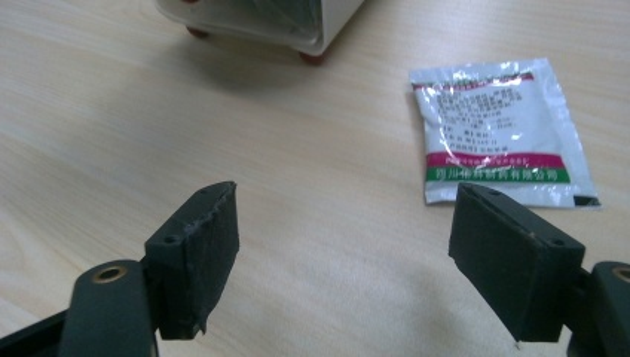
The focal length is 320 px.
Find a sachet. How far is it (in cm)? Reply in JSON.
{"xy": [494, 130], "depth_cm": 15.0}
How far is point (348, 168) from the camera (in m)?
0.153
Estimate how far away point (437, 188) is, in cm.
13.8
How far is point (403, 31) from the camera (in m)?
0.210
